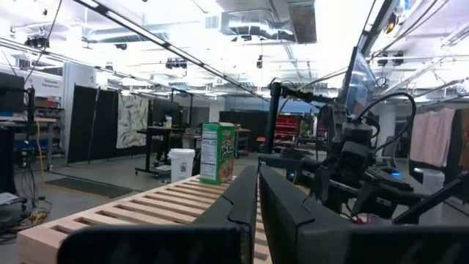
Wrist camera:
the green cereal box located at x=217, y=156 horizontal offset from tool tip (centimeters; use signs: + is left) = +5
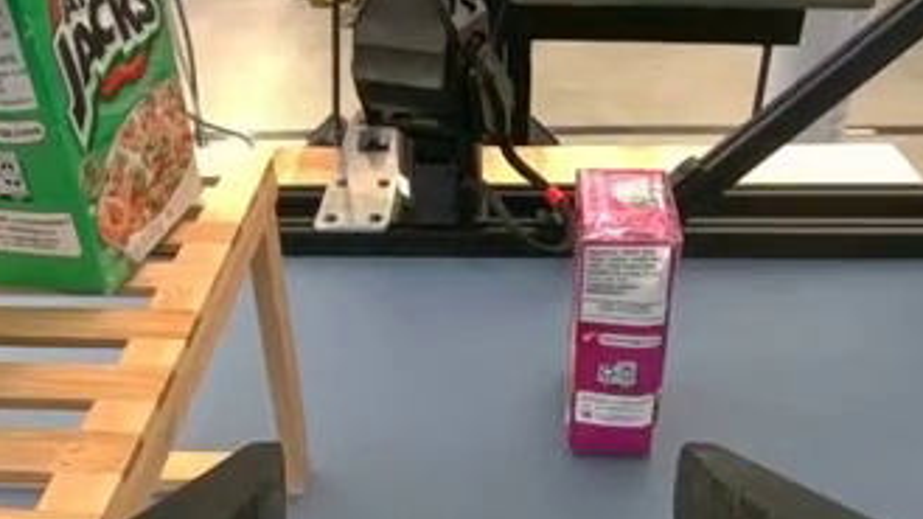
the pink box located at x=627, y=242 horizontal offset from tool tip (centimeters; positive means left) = -8
